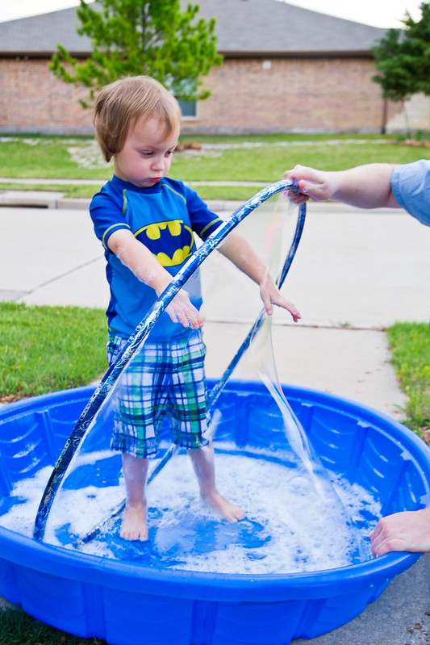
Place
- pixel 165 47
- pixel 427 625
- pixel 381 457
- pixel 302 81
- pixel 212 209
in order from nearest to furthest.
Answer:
pixel 427 625 → pixel 381 457 → pixel 212 209 → pixel 165 47 → pixel 302 81

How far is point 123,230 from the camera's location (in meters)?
1.72

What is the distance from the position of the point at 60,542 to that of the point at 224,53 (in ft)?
71.9

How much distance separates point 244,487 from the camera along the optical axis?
2.43 meters

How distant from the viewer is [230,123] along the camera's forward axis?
2198 cm

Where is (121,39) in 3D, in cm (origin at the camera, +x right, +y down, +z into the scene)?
(-230, -695, 1597)

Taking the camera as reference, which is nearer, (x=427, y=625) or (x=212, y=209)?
(x=427, y=625)

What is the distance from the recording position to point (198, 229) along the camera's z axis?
206cm

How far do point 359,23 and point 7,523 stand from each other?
25.2 m

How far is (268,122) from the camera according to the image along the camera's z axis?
72.3ft

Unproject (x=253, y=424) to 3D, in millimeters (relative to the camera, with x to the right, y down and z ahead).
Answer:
(161, 424, 2713)

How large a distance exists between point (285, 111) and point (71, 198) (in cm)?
1426

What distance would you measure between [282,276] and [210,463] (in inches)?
27.1

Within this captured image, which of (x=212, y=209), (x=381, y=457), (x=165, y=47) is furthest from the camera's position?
(x=165, y=47)

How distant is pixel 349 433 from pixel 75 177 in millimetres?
10721

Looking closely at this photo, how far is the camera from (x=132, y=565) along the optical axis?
1357mm

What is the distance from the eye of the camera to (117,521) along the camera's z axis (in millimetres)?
2049

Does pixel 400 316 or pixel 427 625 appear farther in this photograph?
pixel 400 316

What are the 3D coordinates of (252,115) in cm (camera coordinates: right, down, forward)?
(128, -695, 2191)

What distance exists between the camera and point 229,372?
2463 millimetres

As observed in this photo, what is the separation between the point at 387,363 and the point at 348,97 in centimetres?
2014

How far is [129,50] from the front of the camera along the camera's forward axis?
16.0m

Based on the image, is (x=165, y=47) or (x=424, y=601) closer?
(x=424, y=601)
